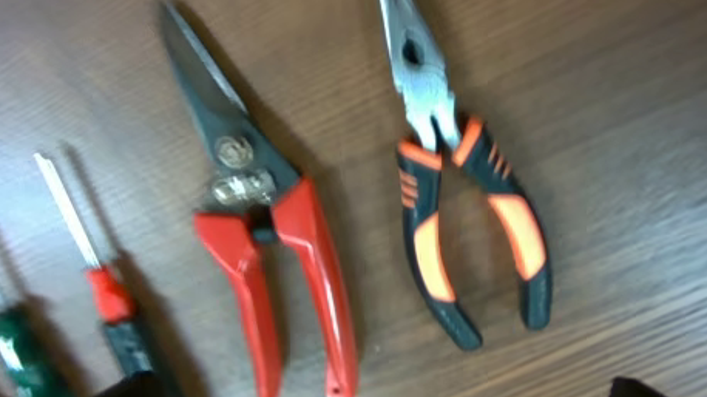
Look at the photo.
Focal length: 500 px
1. Where along the depth axis is the point at <43, 145>, counting from the camera? Answer in inches. No need to be exact.
8
2. What's the depth to the point at <551, 285>? Answer in inches. No need to be exact.
8
3. What's the depth of the point at <2, 164> in this frame? Answer in inches. No need to be exact.
8
4. In the actual world, the point at <156, 65> is how far from the point at <346, 189>? Answer in inches. No need to be exact.
3
5. Estimate the camera's range to the point at <346, 189>. Answer in inches. No need to be exact.
8
